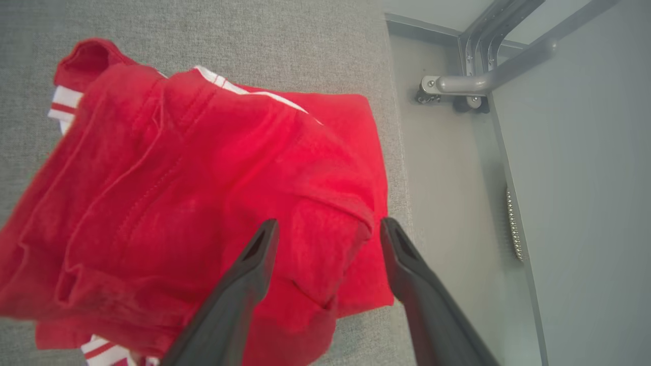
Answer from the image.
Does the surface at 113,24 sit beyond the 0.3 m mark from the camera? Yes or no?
no
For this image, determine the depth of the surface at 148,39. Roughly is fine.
~0.15 m
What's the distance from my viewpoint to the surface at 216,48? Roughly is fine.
~0.16 m
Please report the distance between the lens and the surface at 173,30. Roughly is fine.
~0.16 m
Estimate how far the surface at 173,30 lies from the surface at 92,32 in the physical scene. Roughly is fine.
~0.05 m
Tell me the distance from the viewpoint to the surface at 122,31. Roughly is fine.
~0.15 m
